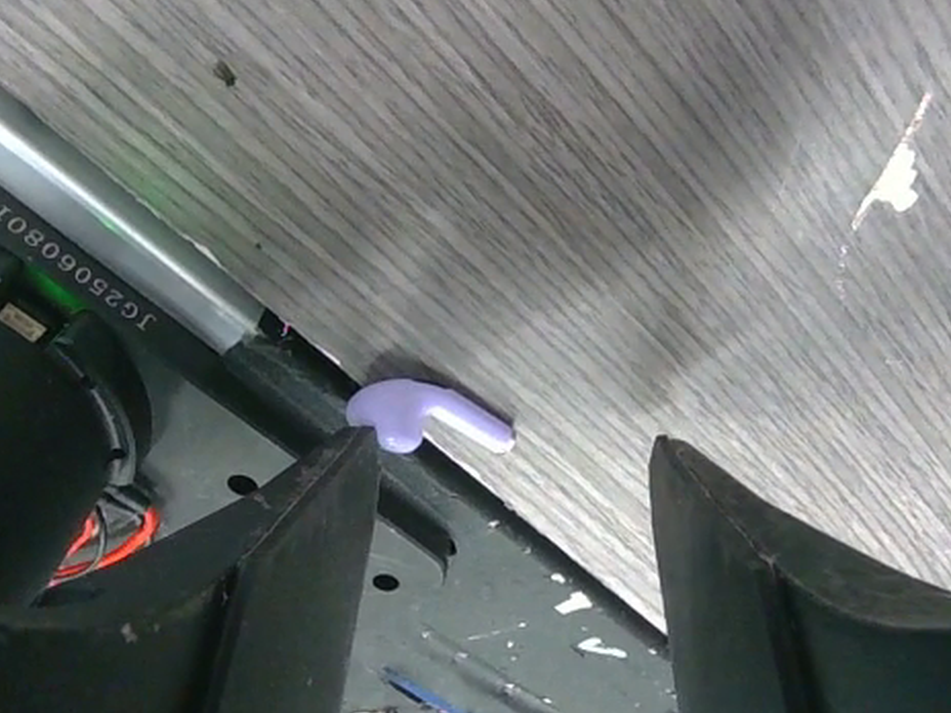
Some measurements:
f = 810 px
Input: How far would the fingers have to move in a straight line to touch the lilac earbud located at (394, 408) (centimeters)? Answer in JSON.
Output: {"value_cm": 2.3}
